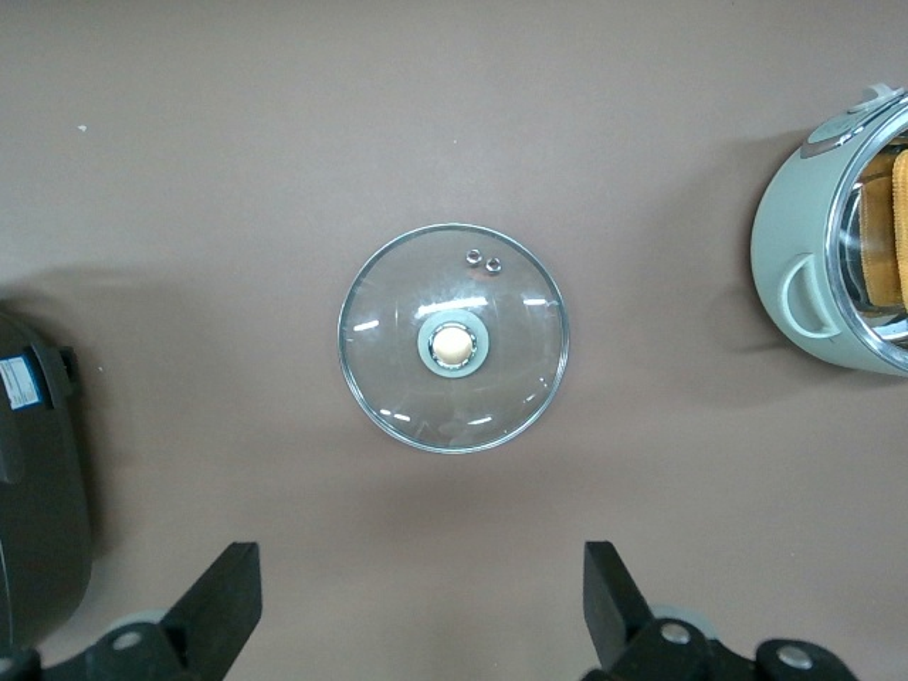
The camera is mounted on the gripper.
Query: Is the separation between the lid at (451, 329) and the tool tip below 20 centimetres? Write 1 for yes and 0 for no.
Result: 0
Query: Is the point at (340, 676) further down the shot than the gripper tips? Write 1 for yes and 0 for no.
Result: 1
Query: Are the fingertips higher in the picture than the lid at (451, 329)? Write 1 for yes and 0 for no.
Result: 0
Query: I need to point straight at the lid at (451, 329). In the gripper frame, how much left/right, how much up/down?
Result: 0.3 centimetres to the right; 4.5 centimetres up
